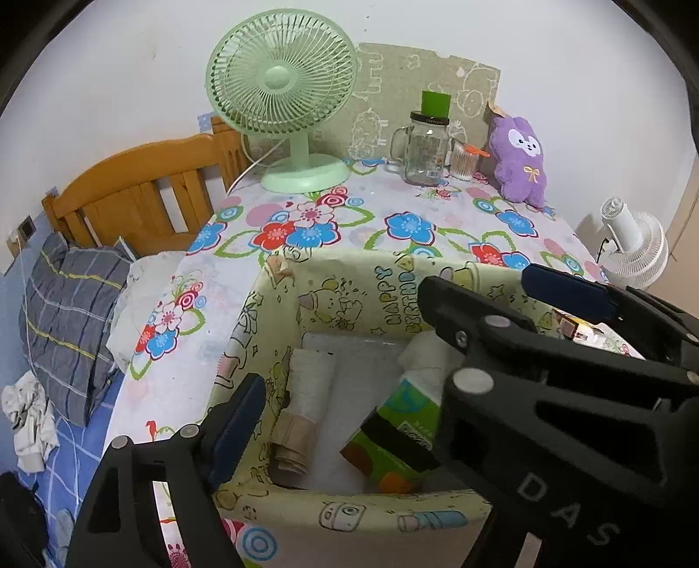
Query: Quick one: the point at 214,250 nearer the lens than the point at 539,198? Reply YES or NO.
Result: YES
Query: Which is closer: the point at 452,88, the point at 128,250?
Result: The point at 452,88
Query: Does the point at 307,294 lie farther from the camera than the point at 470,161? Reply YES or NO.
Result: NO
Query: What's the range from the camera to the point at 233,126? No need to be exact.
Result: 12 inches
